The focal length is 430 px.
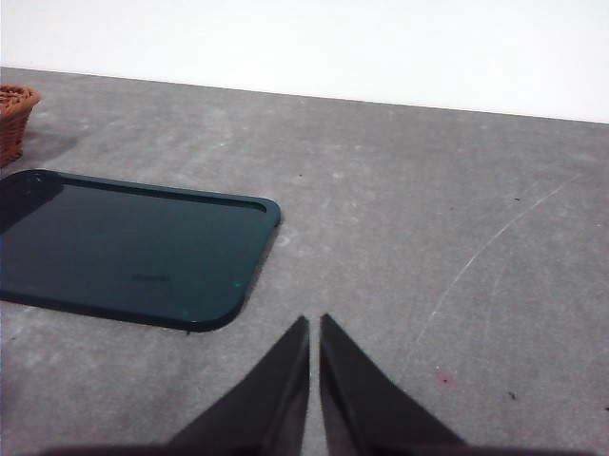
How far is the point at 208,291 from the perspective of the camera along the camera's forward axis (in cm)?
29.8

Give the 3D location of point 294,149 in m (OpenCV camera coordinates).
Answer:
(-0.021, -0.093, 0.517)

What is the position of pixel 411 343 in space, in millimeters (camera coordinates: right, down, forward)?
(63, 74, 272)

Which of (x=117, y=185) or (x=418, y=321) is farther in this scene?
(x=117, y=185)

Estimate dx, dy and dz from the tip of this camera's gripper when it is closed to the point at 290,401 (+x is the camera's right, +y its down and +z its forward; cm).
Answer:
(-0.5, 0.5, -3.8)

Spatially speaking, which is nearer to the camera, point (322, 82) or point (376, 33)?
point (376, 33)

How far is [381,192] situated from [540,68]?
376 mm

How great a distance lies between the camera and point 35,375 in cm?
23.9

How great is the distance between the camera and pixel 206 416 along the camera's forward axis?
74 mm

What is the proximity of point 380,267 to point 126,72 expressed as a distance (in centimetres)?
61.1

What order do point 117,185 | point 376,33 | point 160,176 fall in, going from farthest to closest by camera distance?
point 376,33 > point 160,176 > point 117,185

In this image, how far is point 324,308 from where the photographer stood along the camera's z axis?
11.62 inches

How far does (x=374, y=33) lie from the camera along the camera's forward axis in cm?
63.7

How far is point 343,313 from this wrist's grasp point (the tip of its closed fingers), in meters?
0.17

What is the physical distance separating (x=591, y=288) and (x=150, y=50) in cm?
69.0

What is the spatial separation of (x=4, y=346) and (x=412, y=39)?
610 millimetres

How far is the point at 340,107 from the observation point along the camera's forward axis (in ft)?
2.15

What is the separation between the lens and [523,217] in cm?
41.0

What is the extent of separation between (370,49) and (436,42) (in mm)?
95

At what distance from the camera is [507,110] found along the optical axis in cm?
66.3

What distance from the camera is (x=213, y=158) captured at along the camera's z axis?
1.593 ft

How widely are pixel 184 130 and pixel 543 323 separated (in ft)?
1.48

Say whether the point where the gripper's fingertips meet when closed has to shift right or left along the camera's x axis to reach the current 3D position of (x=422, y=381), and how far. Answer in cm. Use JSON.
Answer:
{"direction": "right", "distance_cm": 6.3}

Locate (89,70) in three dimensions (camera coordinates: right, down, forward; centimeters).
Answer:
(-37.9, -26.7, 73.6)

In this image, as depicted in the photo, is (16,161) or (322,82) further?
(322,82)

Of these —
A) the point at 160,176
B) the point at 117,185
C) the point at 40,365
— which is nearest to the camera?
the point at 40,365

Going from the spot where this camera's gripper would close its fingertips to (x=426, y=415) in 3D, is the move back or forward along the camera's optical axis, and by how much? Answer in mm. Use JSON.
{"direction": "back", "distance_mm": 49}
